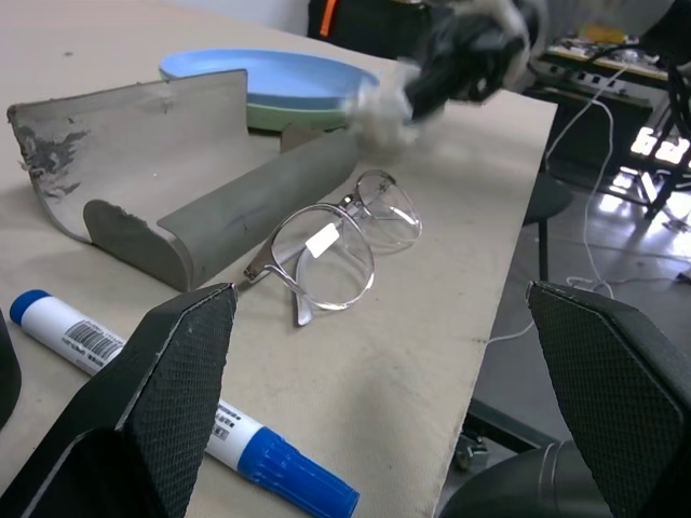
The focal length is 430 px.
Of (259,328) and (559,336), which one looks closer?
(559,336)

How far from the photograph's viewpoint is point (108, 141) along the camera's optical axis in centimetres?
19.9

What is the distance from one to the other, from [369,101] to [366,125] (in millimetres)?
16

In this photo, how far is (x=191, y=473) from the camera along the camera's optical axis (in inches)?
2.89

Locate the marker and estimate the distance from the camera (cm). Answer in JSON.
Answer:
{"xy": [233, 437], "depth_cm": 11.1}

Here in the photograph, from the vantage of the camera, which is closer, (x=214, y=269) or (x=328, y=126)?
(x=214, y=269)

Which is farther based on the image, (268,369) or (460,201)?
(460,201)

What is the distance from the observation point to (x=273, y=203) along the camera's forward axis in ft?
0.65

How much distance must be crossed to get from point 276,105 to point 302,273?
0.17 m

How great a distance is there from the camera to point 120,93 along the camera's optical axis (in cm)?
19.7

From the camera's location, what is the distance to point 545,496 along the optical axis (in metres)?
0.38

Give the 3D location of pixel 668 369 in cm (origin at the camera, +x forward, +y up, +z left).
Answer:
(6.2, -1.6, -4.8)

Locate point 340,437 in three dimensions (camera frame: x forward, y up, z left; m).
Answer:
(0.127, -0.053, 0.002)

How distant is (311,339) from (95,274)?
3.59 inches

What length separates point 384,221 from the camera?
24.2 centimetres

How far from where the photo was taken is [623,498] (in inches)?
2.64

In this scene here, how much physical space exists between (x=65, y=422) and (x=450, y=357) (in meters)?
0.13

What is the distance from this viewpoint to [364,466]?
0.398 feet
